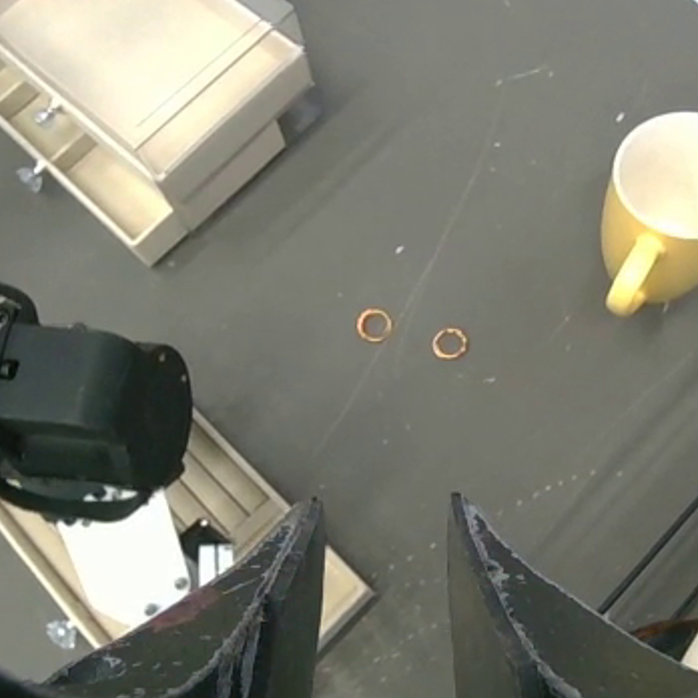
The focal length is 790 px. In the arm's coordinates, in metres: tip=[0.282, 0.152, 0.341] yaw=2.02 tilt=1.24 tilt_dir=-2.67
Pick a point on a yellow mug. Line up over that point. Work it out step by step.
Yellow mug: at (688, 175)
Going straight down, the gripper lands at: (426, 647)
Gap right in the picture ≈ 0.159 m
Gap up in the picture ≈ 0.258 m
Picture right, in the arm's axes = (cos(yaw), sin(yaw)) = (cos(2.02), sin(2.02)) = (-0.434, 0.901)
Picture up, in the arm's axes = (-sin(yaw), cos(yaw)) = (-0.901, -0.434)
Move = gap right * picture right + gap up * picture up = 0.159 * (-0.434, 0.901) + 0.258 * (-0.901, -0.434) = (-0.301, 0.031) m
New position = tip + move = (0.282, 0.152) + (-0.301, 0.031) = (-0.019, 0.183) m
Distance to move = sqrt((-0.301)^2 + 0.031^2) = 0.303 m
Lined up to begin with (within 0.02 m)? 0.303 >= 0.02, so no
